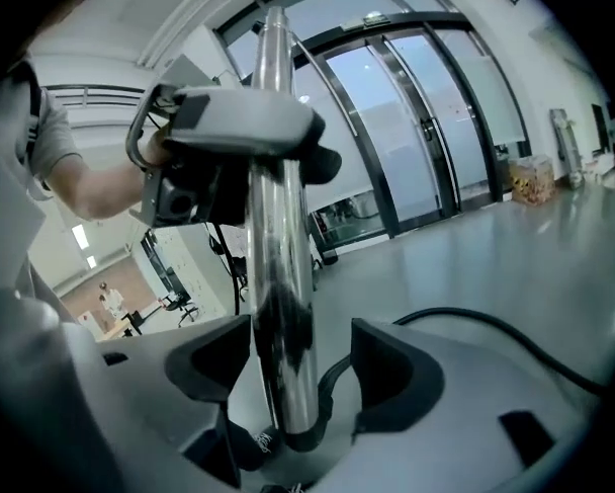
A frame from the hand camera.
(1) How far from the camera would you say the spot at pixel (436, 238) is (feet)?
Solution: Close to 4.5 feet.
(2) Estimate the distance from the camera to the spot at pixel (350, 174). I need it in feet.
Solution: About 5.6 feet.
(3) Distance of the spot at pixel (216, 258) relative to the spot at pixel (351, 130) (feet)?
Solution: That's roughly 8.4 feet.
